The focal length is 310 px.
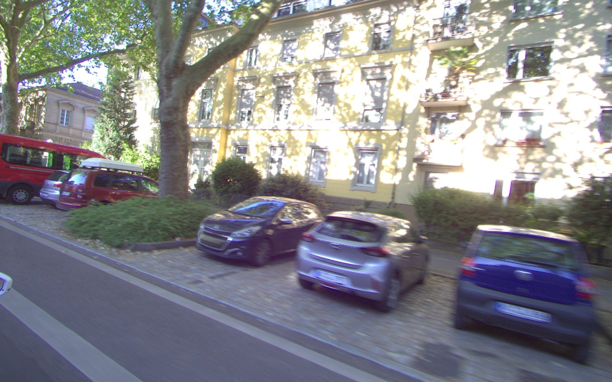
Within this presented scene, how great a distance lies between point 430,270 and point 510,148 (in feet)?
29.8

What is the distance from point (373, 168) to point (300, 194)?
179 inches

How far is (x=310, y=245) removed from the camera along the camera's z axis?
5.19 m

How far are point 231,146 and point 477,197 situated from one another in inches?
637

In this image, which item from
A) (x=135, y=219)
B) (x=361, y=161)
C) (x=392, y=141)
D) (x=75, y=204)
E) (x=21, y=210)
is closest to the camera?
(x=135, y=219)

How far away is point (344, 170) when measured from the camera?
18.1 m

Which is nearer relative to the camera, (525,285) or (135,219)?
(525,285)

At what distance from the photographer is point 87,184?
9762 millimetres

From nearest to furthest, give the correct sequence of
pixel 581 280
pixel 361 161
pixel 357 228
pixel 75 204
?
pixel 581 280
pixel 357 228
pixel 75 204
pixel 361 161

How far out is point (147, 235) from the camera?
7.30m

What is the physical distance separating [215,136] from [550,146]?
19348 millimetres

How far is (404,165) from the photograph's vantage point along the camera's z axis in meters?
16.3

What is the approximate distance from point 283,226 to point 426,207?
713 cm

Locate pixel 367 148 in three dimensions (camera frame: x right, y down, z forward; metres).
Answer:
(3.32, -2.75, 17.41)

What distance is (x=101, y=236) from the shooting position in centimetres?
727

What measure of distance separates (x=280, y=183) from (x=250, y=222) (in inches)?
396

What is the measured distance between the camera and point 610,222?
956 centimetres

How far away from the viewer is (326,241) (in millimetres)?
5015

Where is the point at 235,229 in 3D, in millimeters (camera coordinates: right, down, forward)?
(-1515, 614, 6595)

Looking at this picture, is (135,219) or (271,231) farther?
(135,219)

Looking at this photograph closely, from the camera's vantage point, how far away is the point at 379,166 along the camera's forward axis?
17023mm

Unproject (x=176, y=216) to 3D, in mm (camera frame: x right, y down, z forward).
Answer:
(-3474, 428, 8324)

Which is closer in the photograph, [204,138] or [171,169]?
[171,169]
